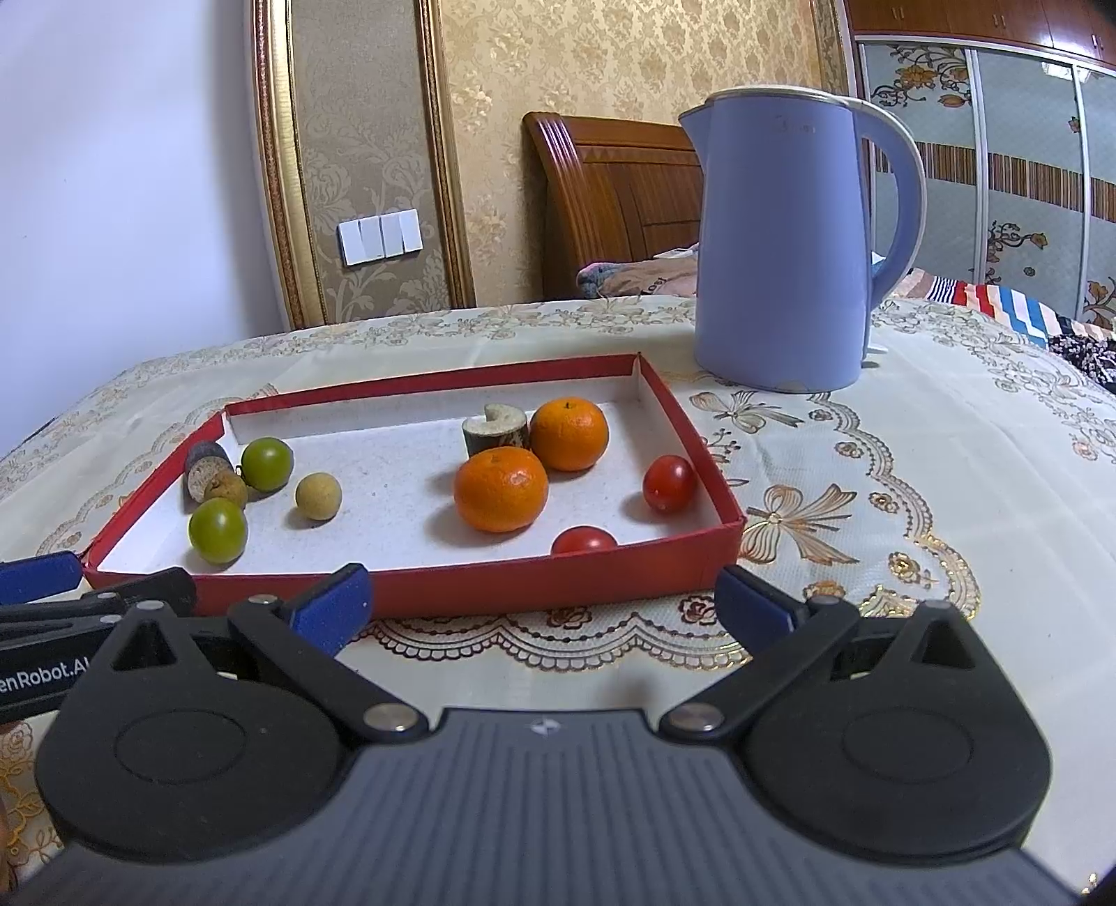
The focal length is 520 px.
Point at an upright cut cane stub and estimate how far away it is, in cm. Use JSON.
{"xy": [497, 431], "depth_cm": 26.3}
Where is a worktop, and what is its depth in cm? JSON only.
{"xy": [907, 487], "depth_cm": 23.7}
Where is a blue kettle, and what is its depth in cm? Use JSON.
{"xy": [780, 244], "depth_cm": 32.5}
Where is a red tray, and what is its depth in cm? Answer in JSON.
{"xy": [559, 592], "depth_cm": 19.1}
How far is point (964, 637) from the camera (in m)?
0.061
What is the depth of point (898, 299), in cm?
59.8
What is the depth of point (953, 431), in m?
0.280
